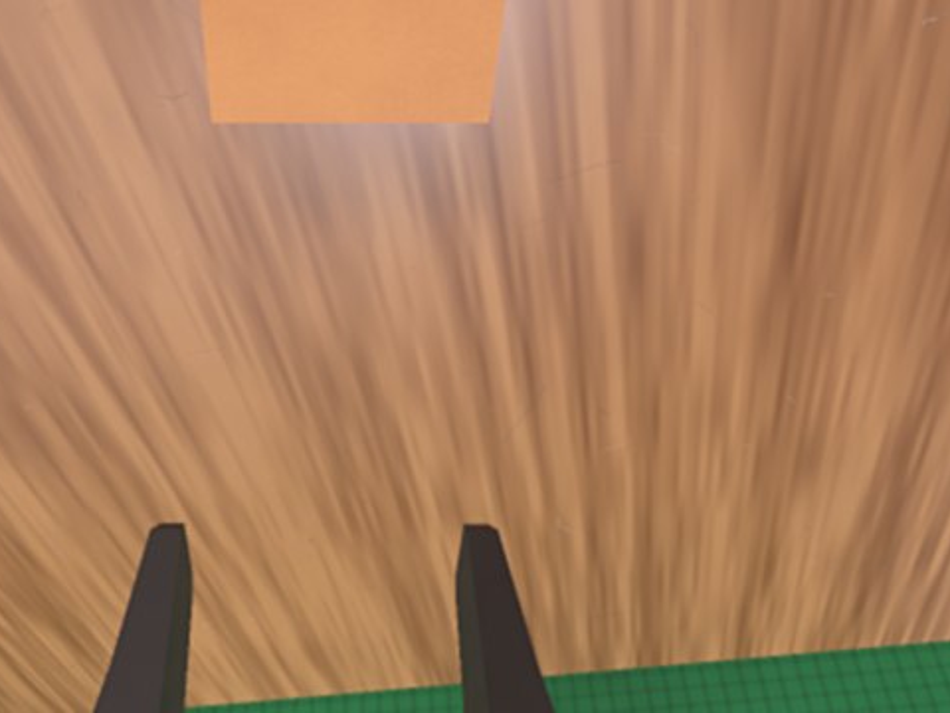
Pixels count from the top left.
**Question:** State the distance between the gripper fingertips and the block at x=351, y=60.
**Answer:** 8.0 cm

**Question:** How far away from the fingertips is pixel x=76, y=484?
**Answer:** 19.2 cm

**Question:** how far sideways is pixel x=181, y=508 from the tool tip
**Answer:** 4.1 cm left

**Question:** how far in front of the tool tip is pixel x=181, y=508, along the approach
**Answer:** 11.0 cm

